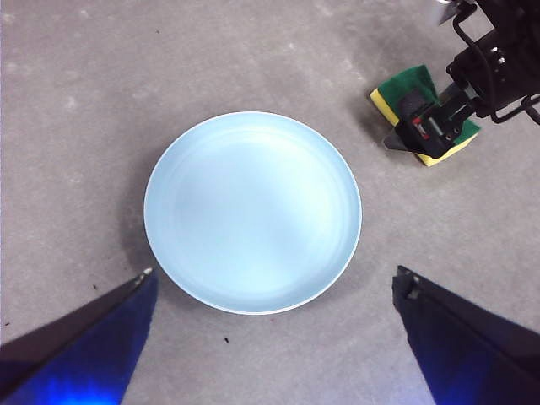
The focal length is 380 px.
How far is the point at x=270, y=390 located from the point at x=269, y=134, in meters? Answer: 0.242 meters
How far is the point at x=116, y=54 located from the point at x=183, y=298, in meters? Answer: 0.288 meters
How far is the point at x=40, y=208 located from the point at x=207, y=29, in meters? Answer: 0.275 meters
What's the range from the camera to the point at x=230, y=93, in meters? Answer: 0.431 meters
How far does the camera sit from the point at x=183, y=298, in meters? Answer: 0.340 meters
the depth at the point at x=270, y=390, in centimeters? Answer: 32.3 centimeters
